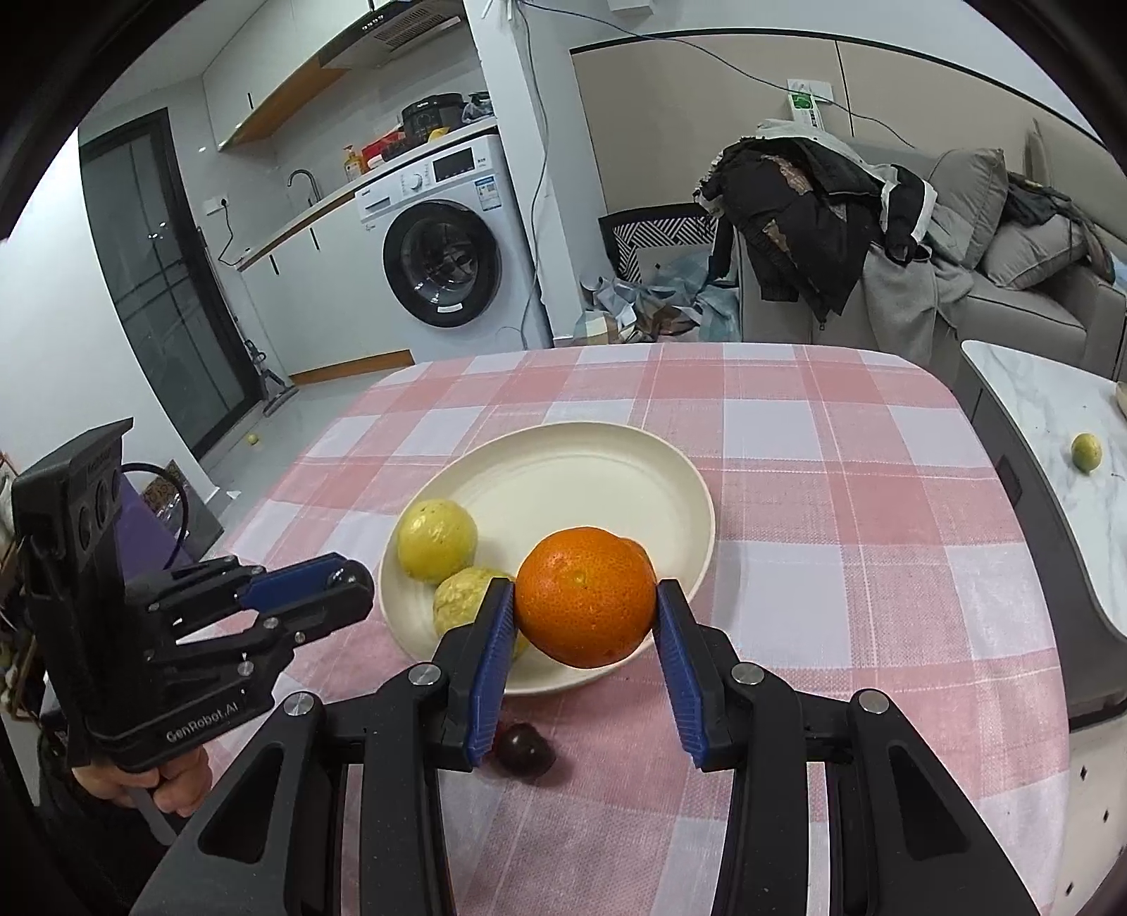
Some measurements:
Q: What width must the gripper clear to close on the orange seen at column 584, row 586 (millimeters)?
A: Best guess: 34 millimeters.
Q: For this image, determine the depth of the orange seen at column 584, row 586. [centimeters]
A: Maybe 9.8 centimeters.
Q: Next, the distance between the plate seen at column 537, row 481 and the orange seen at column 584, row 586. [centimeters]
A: Close to 20.0 centimeters.
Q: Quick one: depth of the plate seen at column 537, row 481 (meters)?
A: Somewhere near 0.293 meters.
